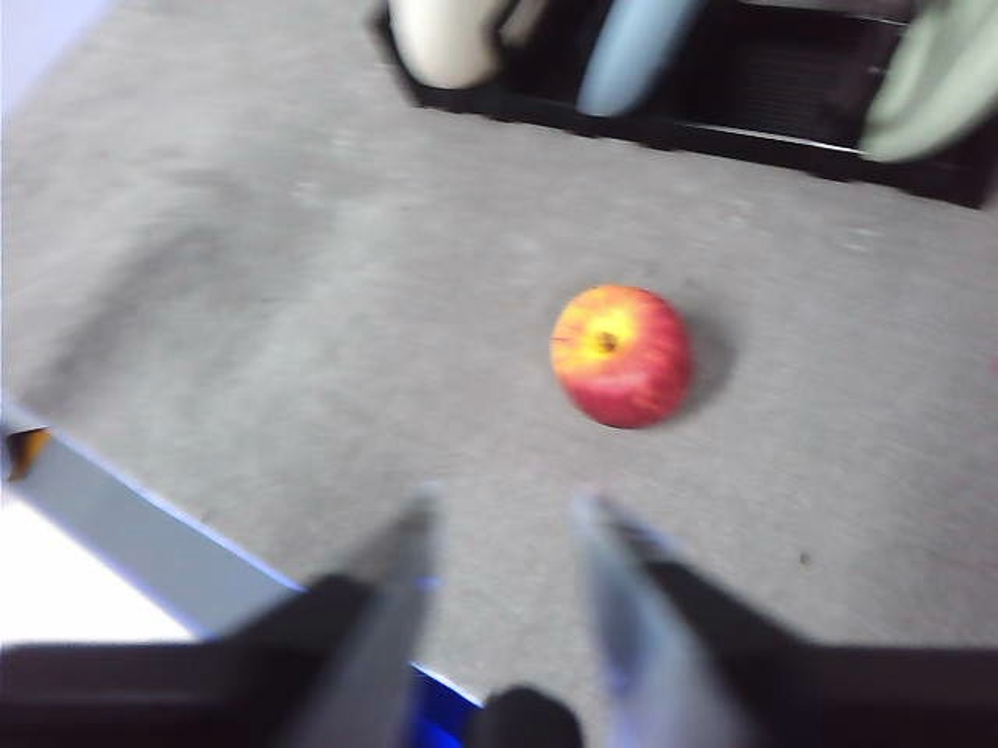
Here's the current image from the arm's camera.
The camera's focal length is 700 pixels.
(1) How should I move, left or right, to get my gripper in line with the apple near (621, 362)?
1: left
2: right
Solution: 2
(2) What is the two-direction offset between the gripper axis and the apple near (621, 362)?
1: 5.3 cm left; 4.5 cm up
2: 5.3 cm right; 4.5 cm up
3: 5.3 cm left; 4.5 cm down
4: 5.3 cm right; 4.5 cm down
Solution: 4
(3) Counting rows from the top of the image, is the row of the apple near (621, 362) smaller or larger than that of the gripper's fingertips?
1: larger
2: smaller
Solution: 2
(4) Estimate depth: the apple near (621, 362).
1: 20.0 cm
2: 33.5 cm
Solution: 2
